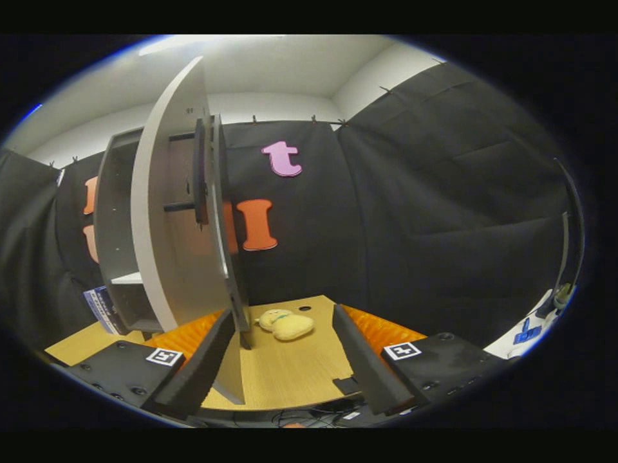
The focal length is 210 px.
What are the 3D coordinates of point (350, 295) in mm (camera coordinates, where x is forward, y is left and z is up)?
(1178, -254, -428)

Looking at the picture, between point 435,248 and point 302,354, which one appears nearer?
point 302,354

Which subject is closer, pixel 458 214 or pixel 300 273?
pixel 458 214

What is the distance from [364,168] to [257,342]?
44.49 inches

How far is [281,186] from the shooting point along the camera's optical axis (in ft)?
3.691

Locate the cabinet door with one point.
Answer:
(172, 212)

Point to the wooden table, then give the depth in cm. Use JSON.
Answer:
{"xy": [288, 376], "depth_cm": 40.0}

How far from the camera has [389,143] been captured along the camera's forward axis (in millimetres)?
1007

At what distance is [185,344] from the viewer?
8.4 centimetres

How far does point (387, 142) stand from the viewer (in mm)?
1021

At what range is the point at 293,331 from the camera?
23.33 inches

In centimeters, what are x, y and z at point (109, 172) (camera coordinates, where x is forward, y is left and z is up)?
(42.8, 64.3, 24.3)

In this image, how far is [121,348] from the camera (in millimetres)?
54

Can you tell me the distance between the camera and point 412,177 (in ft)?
3.078

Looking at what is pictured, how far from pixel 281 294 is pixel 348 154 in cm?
105.2

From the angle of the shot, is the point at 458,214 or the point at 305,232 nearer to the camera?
the point at 458,214

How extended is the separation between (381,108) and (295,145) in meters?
0.591

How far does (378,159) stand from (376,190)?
0.203 m

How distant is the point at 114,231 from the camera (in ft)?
1.531
